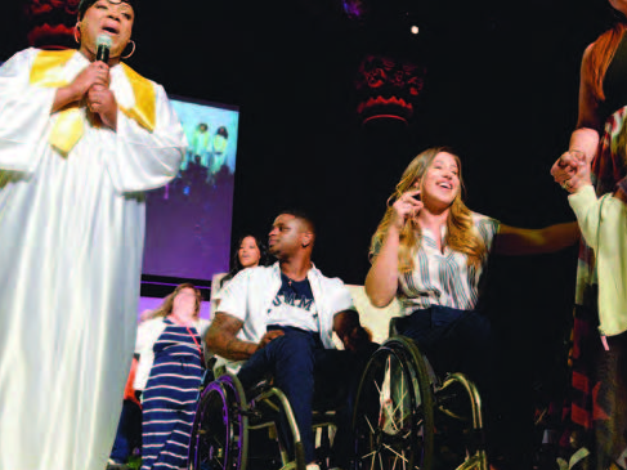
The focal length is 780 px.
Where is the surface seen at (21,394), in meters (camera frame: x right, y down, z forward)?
(-0.69, 0.38, 1.91)

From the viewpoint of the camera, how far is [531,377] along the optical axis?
2.27 meters

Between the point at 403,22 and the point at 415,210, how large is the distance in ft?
9.31

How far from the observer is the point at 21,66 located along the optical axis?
6.97ft

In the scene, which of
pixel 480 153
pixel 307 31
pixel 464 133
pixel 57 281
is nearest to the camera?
pixel 57 281

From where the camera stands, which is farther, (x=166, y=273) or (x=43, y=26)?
(x=166, y=273)

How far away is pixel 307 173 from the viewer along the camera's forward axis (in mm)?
6701

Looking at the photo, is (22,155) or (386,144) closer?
(22,155)

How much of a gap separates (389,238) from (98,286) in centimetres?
88

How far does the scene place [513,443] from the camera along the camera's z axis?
2173 mm

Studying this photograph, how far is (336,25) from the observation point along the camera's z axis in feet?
16.9

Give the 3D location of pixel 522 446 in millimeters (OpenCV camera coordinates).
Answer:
(593, 601, 2165)

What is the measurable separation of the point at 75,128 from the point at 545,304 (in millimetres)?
1451

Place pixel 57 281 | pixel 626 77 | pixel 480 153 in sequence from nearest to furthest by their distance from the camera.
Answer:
1. pixel 626 77
2. pixel 57 281
3. pixel 480 153

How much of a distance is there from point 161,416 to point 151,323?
2.97ft

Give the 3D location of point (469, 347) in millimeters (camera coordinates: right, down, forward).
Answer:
(458, 330, 2250)

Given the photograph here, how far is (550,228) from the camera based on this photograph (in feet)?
7.52

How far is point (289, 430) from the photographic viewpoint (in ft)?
8.71

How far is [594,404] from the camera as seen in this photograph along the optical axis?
4.79 ft

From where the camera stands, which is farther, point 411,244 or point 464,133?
point 464,133

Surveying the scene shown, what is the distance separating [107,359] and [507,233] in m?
1.28

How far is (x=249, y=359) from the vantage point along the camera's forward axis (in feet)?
9.67

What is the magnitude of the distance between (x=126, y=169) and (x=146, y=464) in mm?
2566
